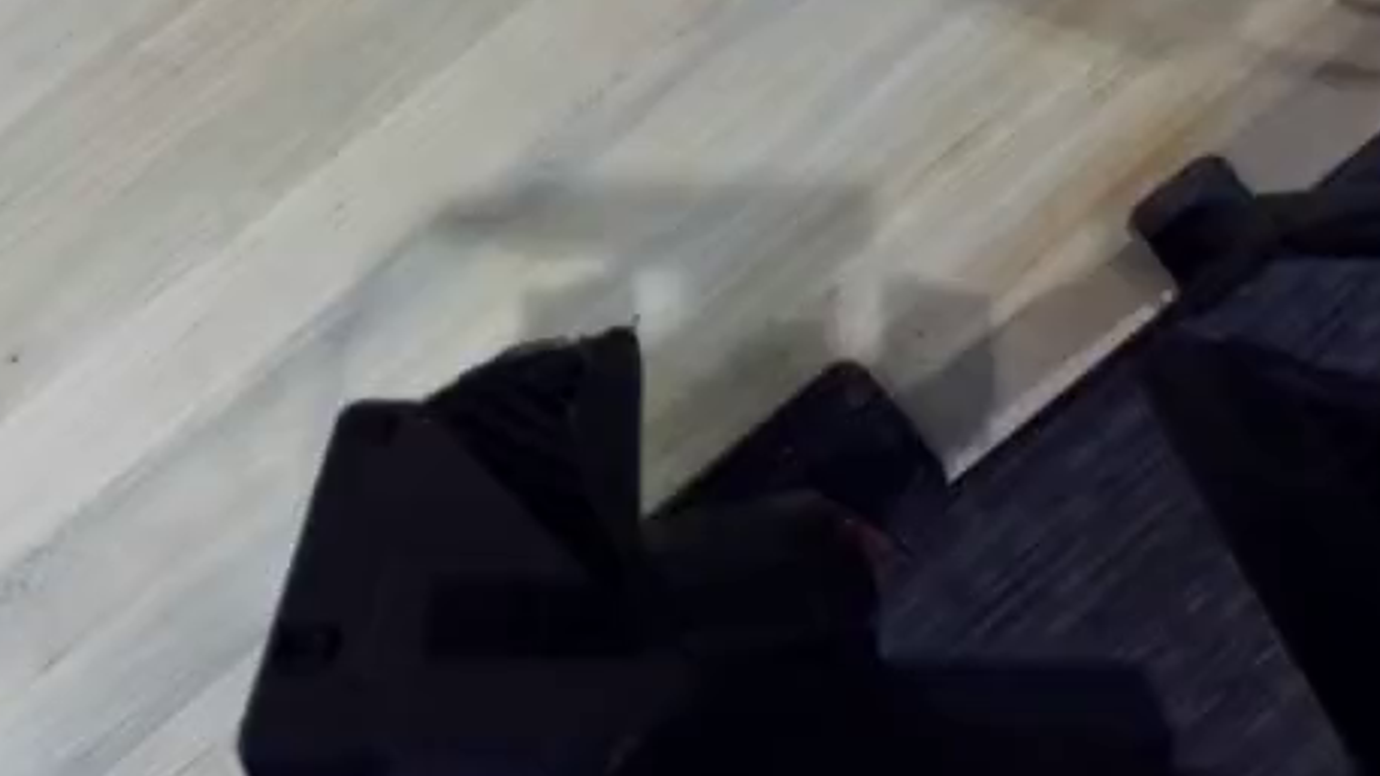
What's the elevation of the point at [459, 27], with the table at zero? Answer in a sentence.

Its height is 0.0 inches.

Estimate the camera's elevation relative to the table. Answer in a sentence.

It's 17.9 inches up.

